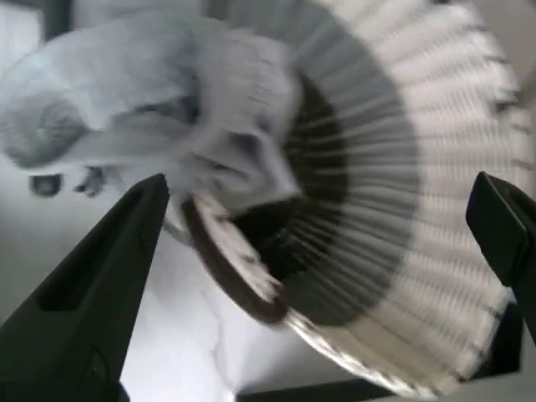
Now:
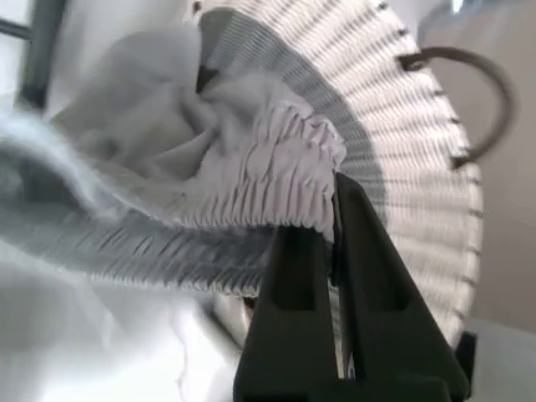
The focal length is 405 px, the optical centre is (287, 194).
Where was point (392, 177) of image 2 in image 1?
[424, 133]
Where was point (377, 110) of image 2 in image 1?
[408, 57]
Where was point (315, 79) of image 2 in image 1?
[339, 30]
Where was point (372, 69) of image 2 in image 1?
[399, 8]
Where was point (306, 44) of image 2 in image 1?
out of view
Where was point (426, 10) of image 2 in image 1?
out of view
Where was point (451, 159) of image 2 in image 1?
[491, 104]
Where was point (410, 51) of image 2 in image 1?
out of view
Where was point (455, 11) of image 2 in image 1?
out of view
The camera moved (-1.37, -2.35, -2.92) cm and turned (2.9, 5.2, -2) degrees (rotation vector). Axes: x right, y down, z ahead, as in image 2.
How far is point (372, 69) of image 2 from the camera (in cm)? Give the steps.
Same point in image 1: (399, 8)
Lens distortion: small
Without the rotation = (399, 8) rotated by (-2.9, -5.2, 2) degrees = (364, 39)
Shift in y = 39 − 69 = -30 px
Pixels from centre = 39 − 194 = -155 px
Depth = (focal length × move down − pixels from centre × move ahead) ÷ shift = (405 × (-2.35) − (-155) × (-2.92)) ÷ (-30) = (-951.75 − 452.6) ÷ (-30) = -1404.35 ÷ (-30) = 46.8 cm
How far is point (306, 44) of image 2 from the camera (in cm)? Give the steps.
Same point in image 1: out of view, so can't triangulate
Depth ≈ 48.3 cm
